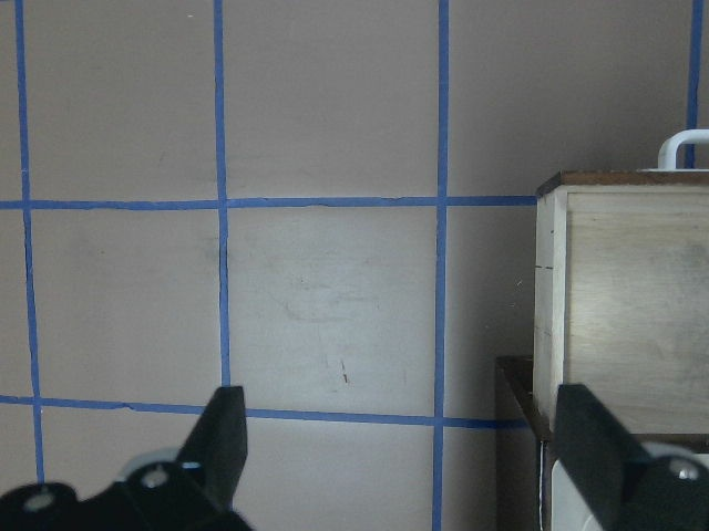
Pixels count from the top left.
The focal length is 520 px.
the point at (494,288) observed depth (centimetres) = 54.0
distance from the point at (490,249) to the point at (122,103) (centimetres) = 43.4
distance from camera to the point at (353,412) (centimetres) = 57.0
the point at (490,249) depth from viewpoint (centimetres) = 53.7
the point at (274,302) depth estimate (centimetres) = 57.2
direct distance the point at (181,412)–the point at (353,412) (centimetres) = 20.1
